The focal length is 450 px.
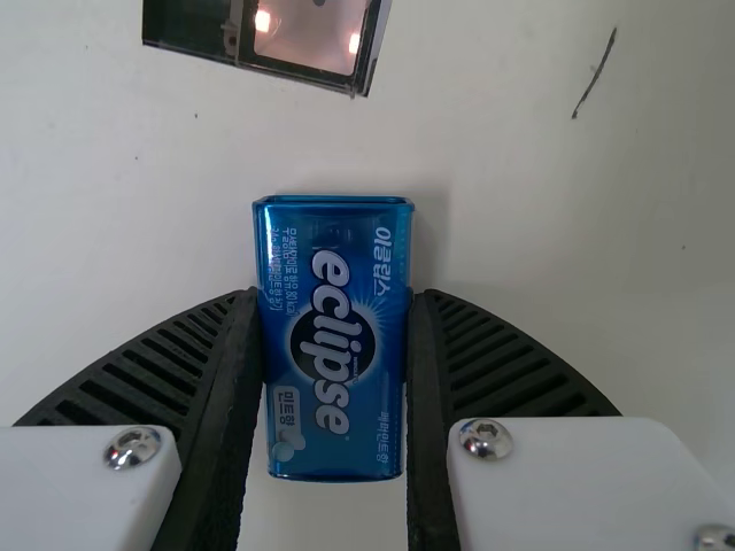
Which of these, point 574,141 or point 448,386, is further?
point 574,141

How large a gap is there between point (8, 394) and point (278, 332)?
0.093m

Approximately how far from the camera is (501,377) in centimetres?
8.2

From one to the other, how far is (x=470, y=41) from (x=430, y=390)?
0.079 m

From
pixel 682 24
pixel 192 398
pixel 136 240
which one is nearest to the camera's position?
pixel 192 398

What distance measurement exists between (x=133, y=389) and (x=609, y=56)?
12.2cm

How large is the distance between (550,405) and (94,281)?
120 millimetres

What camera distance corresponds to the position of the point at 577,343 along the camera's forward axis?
0.127 metres

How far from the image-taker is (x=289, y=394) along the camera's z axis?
113mm

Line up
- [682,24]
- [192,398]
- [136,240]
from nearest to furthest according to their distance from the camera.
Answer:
[192,398], [682,24], [136,240]

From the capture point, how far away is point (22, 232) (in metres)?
0.120

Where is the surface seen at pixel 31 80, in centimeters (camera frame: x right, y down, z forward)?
(-8.3, -4.8, 11.0)

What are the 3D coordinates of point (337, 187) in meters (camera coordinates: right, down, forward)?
(-0.008, -0.023, 0.117)

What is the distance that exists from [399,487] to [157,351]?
0.094 metres

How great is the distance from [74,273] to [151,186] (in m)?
0.035

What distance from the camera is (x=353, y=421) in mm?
114

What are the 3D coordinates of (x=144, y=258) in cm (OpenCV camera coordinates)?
(-6.2, -0.4, 12.4)

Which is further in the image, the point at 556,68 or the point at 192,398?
the point at 556,68

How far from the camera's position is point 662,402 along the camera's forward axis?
5.21 inches

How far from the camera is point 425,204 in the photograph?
117 mm

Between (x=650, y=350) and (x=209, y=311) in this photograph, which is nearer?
(x=209, y=311)

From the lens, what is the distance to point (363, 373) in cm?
11.0

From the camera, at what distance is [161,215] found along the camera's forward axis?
120mm
